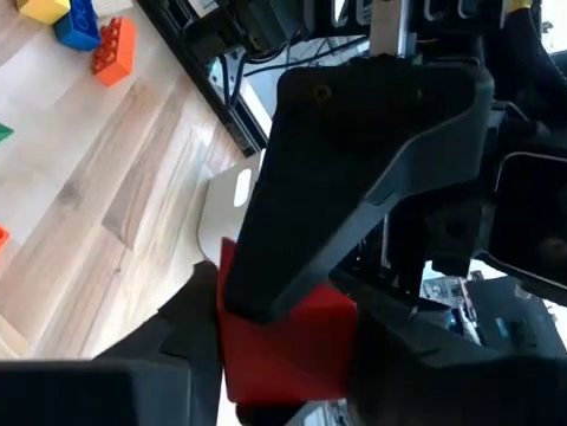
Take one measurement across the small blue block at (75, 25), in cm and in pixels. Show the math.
True span ≈ 3.5 cm
Opposite edges: (54, 25), (96, 25)
Span in the image = 96 − 54 = 42 px
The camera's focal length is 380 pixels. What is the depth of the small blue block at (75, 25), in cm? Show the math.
Depth = focal length × true span ÷ span in the image = 380 × 3.5 ÷ 42 = 31.7 cm
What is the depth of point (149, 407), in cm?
4.8
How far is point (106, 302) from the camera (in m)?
0.31
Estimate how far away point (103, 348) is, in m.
0.29
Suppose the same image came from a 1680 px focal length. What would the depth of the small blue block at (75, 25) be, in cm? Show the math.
Depth = focal length × true span ÷ span in the image = 1680 × 3.5 ÷ 42 = 140.0 cm
